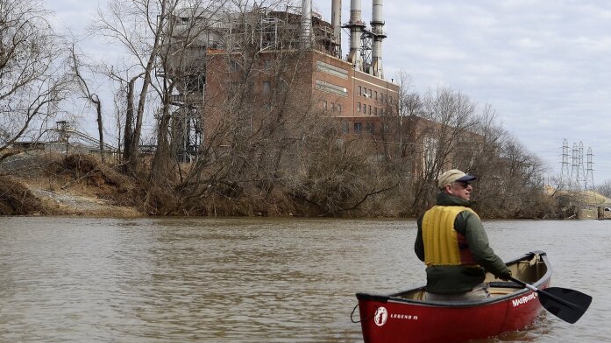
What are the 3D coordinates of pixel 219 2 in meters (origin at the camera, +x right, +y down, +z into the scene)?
(-4.76, -9.41, 44.28)

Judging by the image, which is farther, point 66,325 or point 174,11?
point 174,11

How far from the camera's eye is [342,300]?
1329 centimetres

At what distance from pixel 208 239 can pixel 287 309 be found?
15341 millimetres

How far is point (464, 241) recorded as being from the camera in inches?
352

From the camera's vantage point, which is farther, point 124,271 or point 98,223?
point 98,223

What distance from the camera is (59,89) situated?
3910 cm

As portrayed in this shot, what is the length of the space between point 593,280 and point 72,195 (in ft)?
105

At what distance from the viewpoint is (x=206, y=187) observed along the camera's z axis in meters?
45.6

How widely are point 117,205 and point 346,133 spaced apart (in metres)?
19.5

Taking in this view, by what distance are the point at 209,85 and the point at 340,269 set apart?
108 ft

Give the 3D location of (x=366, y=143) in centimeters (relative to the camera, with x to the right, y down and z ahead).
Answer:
(458, -206, 5937)

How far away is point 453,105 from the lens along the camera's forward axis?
243ft

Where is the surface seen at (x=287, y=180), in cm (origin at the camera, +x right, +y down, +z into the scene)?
(-109, 55, 4750)

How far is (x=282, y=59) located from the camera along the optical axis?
4965 centimetres

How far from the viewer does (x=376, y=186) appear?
55856 mm

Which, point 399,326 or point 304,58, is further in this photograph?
point 304,58

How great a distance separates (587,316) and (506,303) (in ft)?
10.7

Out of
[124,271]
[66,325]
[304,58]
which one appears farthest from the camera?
[304,58]

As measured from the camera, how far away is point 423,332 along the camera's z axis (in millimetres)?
8781

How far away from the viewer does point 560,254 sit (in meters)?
26.4

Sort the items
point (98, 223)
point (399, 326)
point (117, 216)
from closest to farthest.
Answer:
point (399, 326), point (98, 223), point (117, 216)

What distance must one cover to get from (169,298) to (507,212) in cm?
6952
